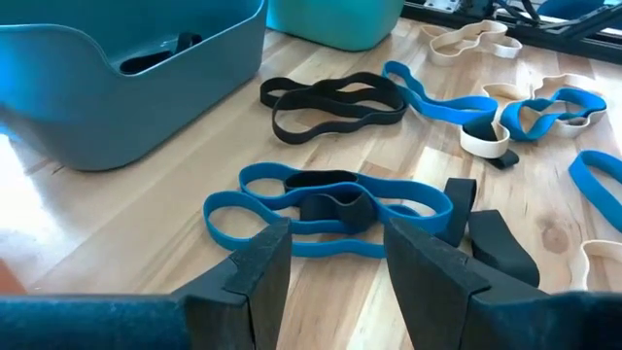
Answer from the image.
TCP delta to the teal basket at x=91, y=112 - Left: 0.155 metres / up: 0.026 metres / forward: 0.109 metres.
